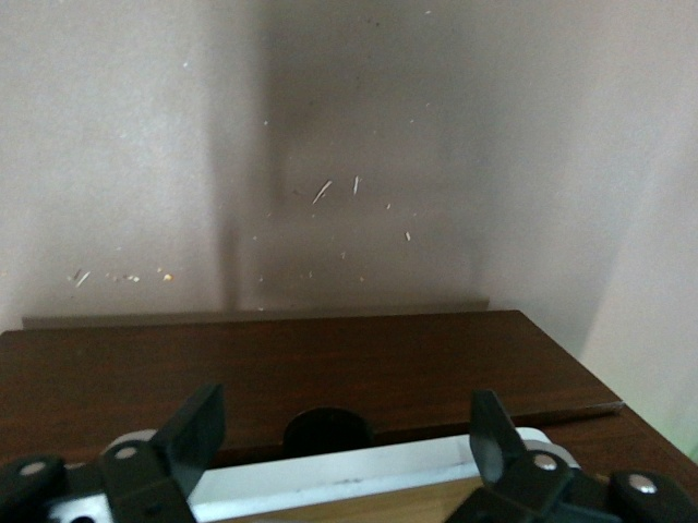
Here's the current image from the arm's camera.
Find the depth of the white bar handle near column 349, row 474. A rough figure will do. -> Around 14 cm.
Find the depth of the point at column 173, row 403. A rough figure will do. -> Around 19 cm.
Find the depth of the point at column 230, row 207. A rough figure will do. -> Around 24 cm.
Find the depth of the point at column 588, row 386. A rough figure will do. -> Around 22 cm.
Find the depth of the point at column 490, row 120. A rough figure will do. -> Around 26 cm.
